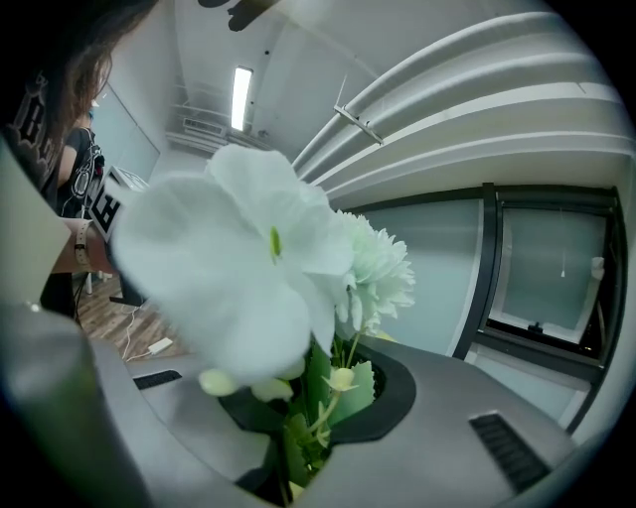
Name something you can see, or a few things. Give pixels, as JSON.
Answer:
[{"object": "blooms", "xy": [259, 267]}, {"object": "green stems", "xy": [303, 428]}]

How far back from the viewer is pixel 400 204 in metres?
1.25

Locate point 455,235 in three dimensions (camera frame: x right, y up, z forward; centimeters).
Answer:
(94.5, 12.9, 81.9)

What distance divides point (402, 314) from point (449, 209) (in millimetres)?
867

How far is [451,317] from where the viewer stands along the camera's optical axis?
72.1cm

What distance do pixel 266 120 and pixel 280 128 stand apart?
29.3cm

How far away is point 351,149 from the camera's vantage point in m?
1.07

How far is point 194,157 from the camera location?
2.14 metres

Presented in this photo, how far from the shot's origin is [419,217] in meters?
1.09

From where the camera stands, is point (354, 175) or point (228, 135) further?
point (228, 135)

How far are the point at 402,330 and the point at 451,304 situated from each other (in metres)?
0.41

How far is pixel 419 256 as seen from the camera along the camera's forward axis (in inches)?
40.70

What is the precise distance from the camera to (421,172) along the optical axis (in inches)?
31.35

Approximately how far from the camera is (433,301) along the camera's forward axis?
2.806ft

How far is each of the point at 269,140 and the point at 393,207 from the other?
2.88 metres

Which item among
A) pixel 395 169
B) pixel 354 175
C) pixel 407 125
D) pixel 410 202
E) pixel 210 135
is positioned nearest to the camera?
pixel 407 125

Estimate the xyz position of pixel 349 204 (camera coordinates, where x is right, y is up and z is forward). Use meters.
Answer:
(0.375, 0.606, 1.765)
